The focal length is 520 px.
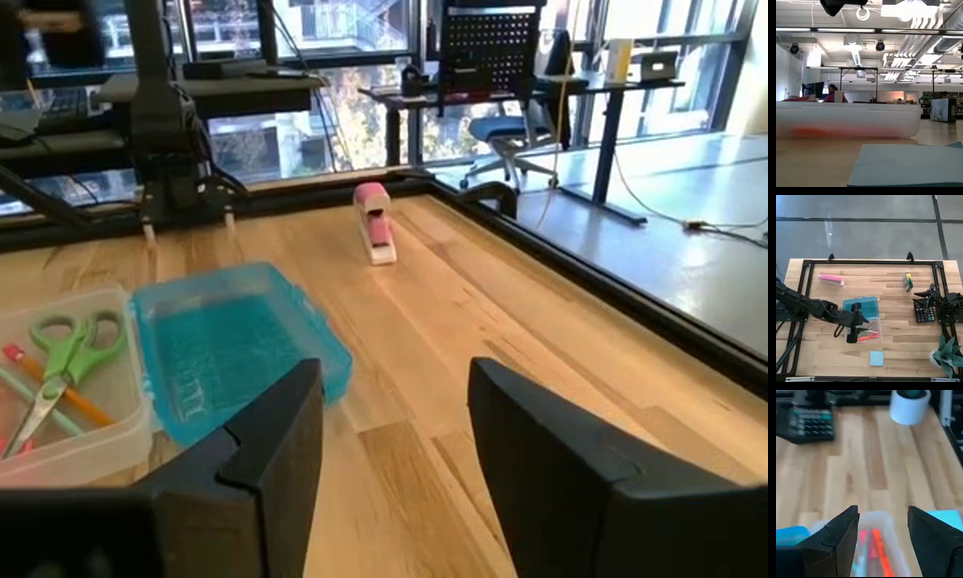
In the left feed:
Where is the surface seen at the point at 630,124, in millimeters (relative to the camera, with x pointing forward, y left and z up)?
(4372, -1992, 1335)

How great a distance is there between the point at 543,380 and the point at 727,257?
279.3cm

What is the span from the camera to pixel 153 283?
0.56 metres

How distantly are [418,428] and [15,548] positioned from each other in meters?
0.33

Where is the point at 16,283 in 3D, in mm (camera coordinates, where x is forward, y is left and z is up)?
(558, 412, 6)

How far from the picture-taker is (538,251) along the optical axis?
1.962 ft

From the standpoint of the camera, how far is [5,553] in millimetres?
35

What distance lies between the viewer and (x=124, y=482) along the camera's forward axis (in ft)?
0.99

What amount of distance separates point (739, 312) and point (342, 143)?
91.61 inches

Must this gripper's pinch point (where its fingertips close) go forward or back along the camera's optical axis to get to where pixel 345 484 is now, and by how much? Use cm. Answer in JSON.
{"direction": "forward", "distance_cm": 19.8}

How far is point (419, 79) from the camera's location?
8.291 feet

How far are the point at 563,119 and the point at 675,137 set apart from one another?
7.197 feet

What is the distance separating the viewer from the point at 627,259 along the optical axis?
2.69 metres

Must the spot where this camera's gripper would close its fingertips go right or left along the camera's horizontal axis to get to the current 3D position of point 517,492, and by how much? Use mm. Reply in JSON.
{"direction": "right", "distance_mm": 18}

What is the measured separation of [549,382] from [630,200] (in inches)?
135.28

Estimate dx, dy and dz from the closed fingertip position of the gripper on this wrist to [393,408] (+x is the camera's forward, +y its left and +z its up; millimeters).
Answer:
(259, -2, -65)

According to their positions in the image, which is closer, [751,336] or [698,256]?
[751,336]

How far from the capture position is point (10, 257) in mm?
623

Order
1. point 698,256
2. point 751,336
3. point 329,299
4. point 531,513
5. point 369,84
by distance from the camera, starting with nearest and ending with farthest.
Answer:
point 531,513 → point 329,299 → point 751,336 → point 698,256 → point 369,84

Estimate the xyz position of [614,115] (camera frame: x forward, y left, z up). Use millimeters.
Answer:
(3113, -1328, 1008)

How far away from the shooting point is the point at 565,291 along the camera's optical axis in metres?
0.53

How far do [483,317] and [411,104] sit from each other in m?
2.14

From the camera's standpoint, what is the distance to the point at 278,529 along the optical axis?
2.55 inches

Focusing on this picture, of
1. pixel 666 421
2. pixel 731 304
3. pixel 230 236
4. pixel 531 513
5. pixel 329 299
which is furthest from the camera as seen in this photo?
pixel 731 304

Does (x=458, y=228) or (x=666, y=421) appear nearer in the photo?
(x=666, y=421)

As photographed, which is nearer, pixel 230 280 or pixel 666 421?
pixel 666 421

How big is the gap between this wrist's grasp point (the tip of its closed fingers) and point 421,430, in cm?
25.2
